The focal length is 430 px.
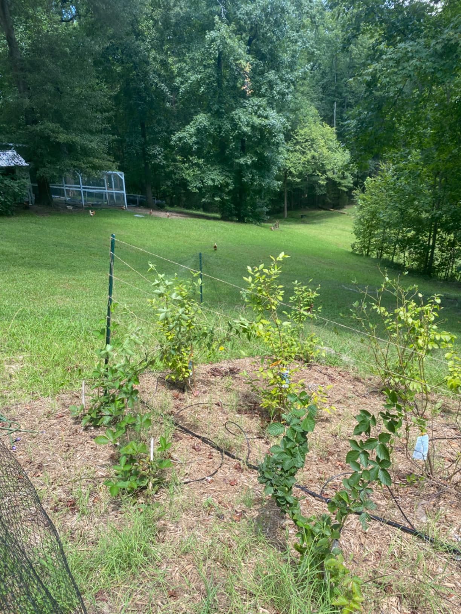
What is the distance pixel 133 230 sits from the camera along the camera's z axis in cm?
1533

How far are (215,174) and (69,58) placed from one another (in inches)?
368

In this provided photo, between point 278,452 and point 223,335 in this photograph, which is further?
point 223,335

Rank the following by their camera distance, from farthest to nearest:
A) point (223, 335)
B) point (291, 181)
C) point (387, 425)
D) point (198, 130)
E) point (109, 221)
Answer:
point (291, 181) → point (198, 130) → point (109, 221) → point (223, 335) → point (387, 425)

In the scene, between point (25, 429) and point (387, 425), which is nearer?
point (387, 425)

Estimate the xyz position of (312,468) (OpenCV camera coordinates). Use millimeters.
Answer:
(485, 951, 2512)

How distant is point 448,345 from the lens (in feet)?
9.34

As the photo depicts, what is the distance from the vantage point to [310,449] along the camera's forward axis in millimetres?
2709

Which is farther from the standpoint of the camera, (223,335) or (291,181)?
(291,181)

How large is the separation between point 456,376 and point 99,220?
49.5 ft

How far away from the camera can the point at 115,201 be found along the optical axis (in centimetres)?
2072

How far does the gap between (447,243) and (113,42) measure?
17.6 m

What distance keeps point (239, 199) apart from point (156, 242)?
11.7 m

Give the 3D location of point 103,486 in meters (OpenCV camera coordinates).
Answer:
(-0.67, 0.94, 2.24)

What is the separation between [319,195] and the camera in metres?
37.5

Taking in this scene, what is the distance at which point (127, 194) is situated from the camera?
2562 cm

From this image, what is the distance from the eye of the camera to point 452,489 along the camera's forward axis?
233cm

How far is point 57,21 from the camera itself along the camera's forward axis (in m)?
16.2

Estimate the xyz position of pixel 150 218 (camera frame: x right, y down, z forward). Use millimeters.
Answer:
(-3574, -3960, 19031)

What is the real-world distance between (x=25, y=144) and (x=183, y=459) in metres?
15.8

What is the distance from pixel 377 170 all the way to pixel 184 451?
107ft

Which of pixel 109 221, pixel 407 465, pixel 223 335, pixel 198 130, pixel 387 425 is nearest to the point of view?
pixel 387 425

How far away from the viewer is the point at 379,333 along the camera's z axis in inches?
238
